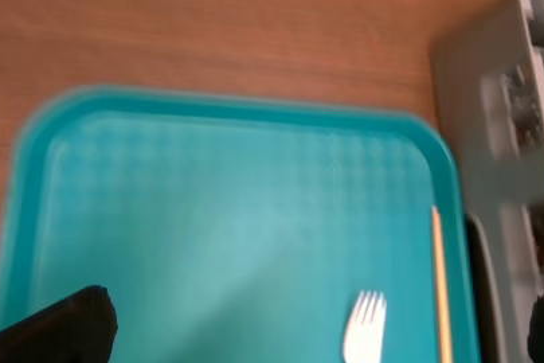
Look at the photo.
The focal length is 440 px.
Question: Need to align with the white fork: what's my horizontal and vertical correction?
Answer: right 3.0cm; down 16.8cm

Question: Which of the two, the chopstick or the teal tray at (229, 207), is closer to the fingers of the gripper?
Answer: the teal tray

Question: What is the remaining forward travel for the fingers to reach the white fork?
Answer: 14.9cm

